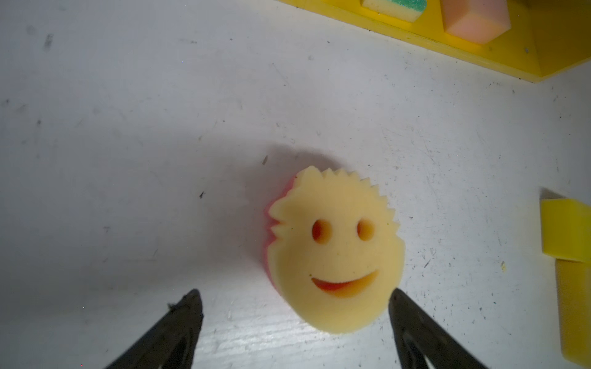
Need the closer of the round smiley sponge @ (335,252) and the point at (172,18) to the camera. round smiley sponge @ (335,252)
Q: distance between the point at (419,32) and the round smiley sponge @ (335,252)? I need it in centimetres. 25.9
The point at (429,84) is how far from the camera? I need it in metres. 0.251
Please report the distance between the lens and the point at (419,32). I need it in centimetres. 24.2
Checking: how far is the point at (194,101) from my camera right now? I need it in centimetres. 16.1
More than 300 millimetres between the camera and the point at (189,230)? no
